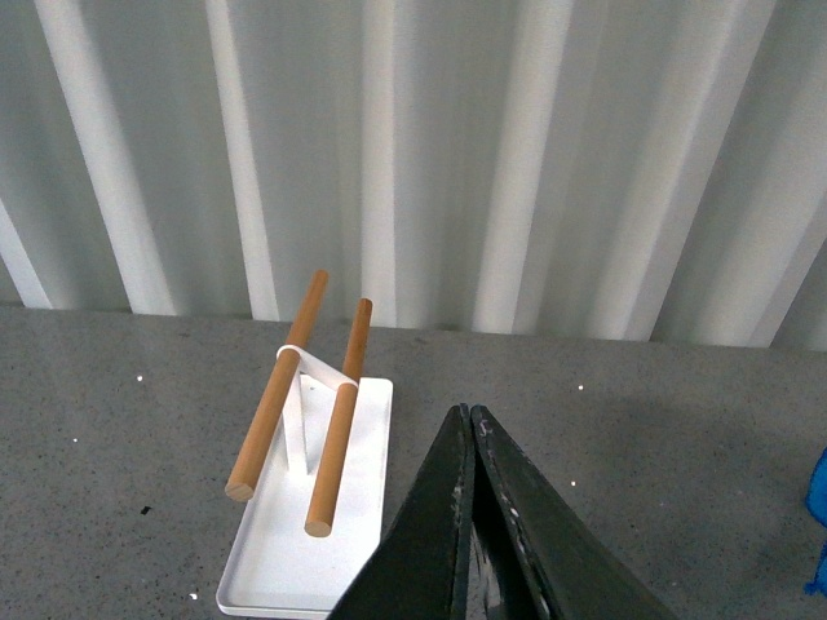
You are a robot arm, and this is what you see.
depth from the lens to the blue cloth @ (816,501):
437 mm.
